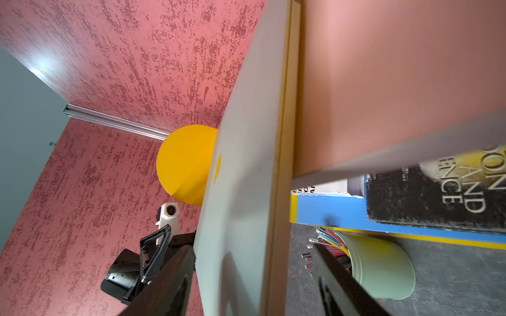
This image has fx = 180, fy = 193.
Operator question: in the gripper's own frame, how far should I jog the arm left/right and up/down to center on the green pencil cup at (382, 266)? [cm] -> It's 24.5 centimetres right and 23.2 centimetres down.
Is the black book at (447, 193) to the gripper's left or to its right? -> Hmm, right.
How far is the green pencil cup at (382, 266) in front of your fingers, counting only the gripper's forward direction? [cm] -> 14.7 centimetres more.
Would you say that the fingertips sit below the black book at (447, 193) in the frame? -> Yes.
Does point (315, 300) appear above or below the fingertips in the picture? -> Point (315, 300) appears below the fingertips in the picture.
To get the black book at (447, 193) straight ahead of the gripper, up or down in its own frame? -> Shift down.
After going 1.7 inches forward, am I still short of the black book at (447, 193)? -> Yes.
